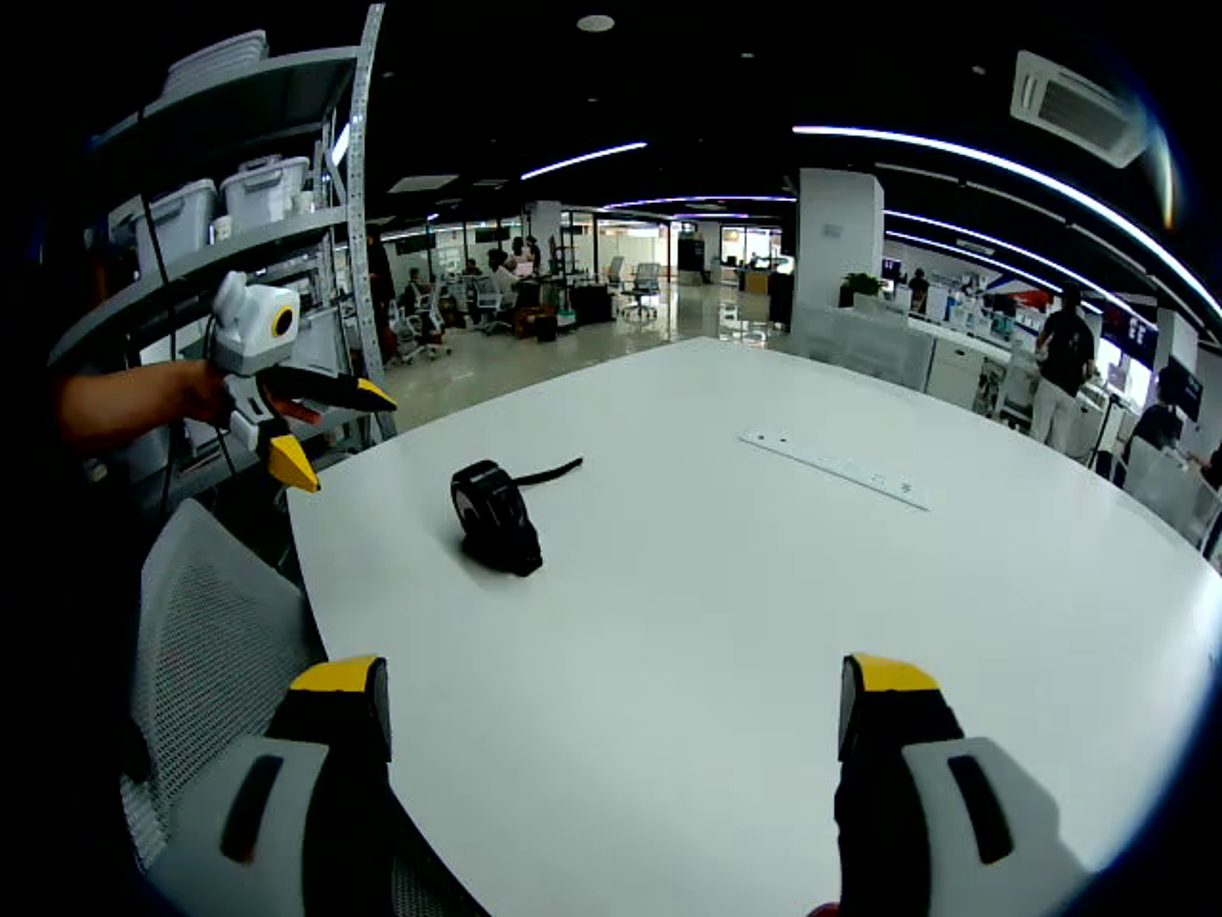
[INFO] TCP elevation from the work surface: 139 mm.
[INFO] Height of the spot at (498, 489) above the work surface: 75 mm.
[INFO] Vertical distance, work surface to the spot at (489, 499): 71 mm.
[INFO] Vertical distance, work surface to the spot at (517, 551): 23 mm.
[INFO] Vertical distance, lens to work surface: 257 mm.
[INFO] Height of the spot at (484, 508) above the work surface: 63 mm.
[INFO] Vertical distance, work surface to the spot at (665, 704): 0 mm.
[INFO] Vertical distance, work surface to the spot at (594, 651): 0 mm.
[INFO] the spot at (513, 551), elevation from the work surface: 24 mm.
